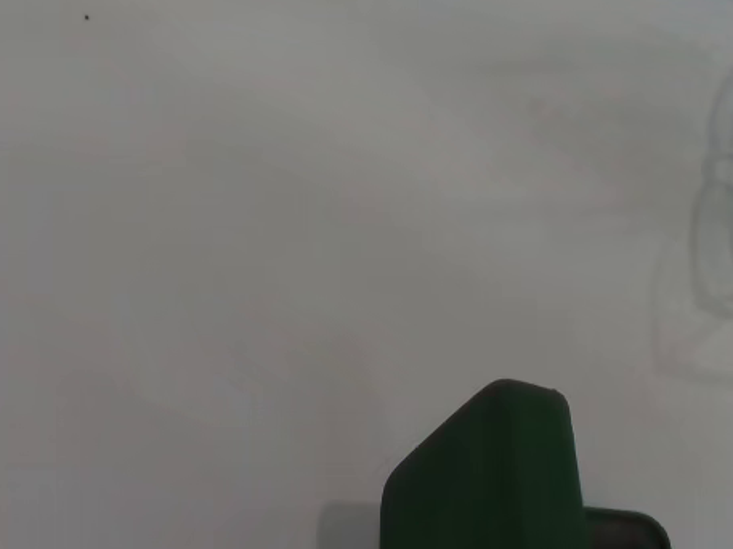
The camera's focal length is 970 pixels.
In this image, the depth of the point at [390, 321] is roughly 0.32 m.
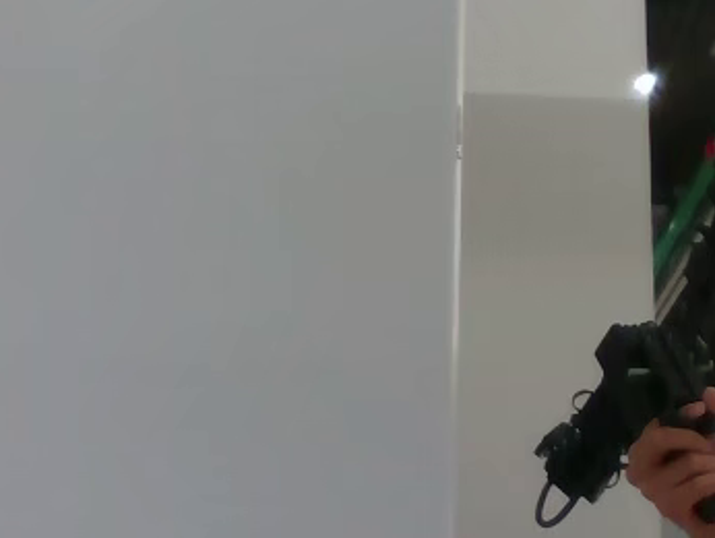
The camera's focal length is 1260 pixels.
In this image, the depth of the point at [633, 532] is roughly 1.78 m.
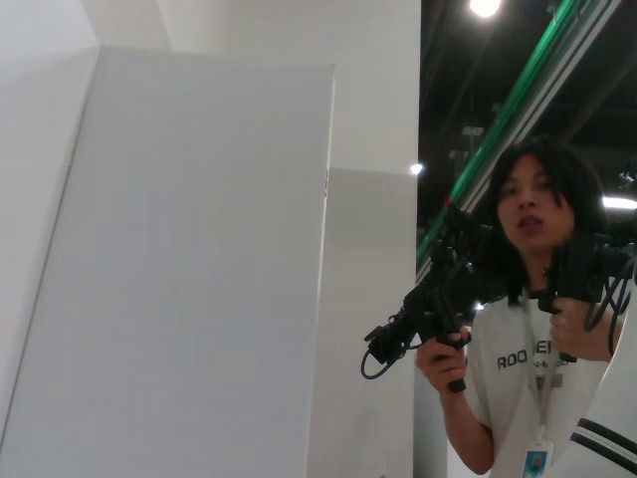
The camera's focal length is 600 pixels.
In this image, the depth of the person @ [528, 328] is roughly 1.09 m.
